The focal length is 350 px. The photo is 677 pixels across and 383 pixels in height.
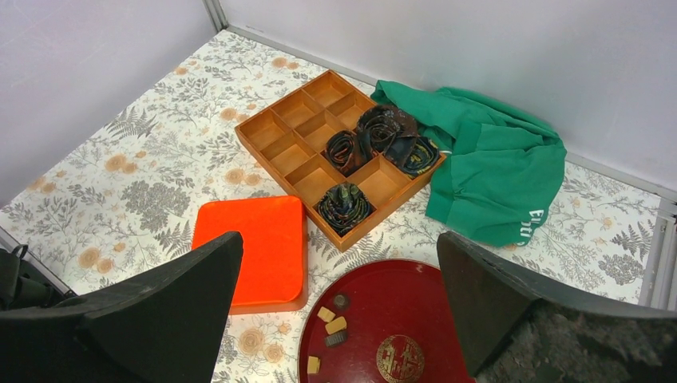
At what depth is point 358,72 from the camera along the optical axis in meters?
0.847

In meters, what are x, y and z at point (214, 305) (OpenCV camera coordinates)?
(-0.044, 0.038, 0.118)

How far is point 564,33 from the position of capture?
1.771ft

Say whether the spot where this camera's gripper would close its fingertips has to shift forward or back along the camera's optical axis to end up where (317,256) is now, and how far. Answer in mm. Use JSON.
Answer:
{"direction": "forward", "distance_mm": 459}

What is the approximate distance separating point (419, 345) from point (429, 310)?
0.055 metres

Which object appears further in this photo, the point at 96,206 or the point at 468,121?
the point at 96,206

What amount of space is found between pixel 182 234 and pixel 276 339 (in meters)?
0.272

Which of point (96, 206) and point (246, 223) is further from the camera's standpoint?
point (96, 206)

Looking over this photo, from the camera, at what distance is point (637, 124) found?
585 millimetres

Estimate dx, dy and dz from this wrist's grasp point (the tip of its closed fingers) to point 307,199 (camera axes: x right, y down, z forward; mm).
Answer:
(-64, -11, 514)

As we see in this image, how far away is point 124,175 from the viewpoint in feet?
2.392

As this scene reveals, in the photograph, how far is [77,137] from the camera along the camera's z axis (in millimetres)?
818

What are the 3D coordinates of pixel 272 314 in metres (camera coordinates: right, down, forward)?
(-0.113, 0.195, 0.562)

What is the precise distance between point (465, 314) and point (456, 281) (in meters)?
0.013

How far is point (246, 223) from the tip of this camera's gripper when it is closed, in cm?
46.2

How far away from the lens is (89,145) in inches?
30.68

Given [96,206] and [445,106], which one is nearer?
[445,106]

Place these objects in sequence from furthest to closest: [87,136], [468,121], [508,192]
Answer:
[87,136] > [468,121] > [508,192]

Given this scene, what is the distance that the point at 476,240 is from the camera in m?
0.585

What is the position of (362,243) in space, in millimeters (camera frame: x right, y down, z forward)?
(36, 86, 615)

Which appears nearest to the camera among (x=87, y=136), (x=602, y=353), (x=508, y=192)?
(x=602, y=353)

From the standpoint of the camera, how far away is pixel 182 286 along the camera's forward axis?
0.308 ft

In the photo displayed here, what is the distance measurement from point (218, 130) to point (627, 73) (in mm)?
766

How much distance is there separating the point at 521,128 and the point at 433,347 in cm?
39.7

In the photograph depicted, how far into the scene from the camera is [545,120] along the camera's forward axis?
0.674 meters

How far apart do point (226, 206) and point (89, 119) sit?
50.6 cm

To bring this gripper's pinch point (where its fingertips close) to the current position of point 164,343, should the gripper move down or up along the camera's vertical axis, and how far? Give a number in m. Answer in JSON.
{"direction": "down", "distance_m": 0.019}
